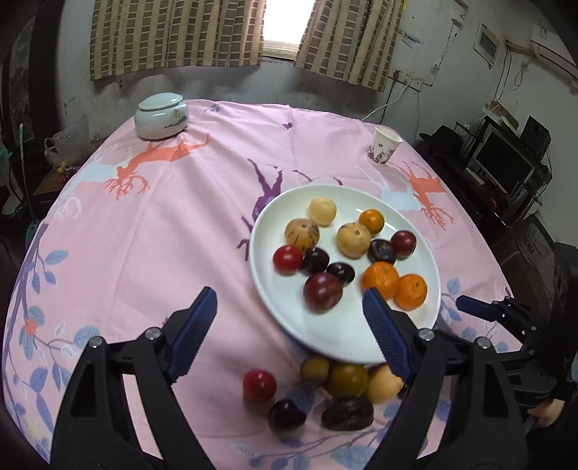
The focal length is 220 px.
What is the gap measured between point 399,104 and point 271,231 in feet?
4.111

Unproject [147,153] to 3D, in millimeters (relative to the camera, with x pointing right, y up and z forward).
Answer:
(-287, 155, 367)

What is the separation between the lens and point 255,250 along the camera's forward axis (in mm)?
232

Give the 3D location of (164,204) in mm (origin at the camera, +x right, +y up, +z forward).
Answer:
(-183, 37, 287)

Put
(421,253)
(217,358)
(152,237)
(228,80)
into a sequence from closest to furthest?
(217,358)
(152,237)
(421,253)
(228,80)

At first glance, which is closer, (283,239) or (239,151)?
(283,239)

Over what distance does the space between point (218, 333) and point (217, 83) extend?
1.114m

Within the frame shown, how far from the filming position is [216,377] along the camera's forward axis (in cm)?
16.5

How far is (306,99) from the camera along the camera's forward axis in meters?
1.017

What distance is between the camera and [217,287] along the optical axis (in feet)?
0.741

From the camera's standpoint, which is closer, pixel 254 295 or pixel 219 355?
pixel 219 355

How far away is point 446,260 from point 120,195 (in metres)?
0.563

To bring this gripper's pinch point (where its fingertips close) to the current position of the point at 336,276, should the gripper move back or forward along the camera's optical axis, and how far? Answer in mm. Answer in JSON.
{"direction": "forward", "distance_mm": 101}

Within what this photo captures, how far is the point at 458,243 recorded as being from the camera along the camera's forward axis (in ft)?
1.153

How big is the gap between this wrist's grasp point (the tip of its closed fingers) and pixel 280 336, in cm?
9.9

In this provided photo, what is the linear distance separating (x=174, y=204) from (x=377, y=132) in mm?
435

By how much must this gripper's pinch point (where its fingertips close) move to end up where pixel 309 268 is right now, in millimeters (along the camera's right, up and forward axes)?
(22, -8, 110)

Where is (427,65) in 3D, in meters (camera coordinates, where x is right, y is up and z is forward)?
(0.804, 0.954, 0.836)

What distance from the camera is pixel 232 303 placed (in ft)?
0.713

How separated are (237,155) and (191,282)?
25.5 cm

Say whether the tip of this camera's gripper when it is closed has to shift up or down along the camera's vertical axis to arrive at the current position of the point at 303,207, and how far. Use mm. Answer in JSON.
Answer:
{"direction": "up", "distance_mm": 65}

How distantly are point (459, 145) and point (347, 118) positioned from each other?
0.885 metres

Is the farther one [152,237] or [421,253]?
[421,253]

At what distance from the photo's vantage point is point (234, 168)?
37.2 centimetres

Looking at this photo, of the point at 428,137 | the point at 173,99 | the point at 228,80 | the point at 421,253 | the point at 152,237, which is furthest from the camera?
the point at 428,137

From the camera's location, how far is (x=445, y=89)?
0.932m

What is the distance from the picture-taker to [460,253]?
1.095ft
